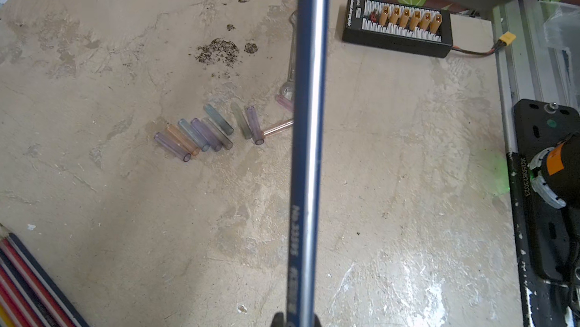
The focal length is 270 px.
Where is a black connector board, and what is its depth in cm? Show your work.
Location: (381, 25)
Edge pixels: (345, 18), (451, 35)
Size in pixels = sqrt((451 - 345)**2 + (35 - 18)**2) = 107 px
Physical size ~ 14.2 cm
Depth = focal length * physical size / size in pixels = 270 * 14.2 / 107 = 35.8 cm
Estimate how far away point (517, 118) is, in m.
0.319
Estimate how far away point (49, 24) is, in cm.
37.4
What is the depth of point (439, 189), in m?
0.288
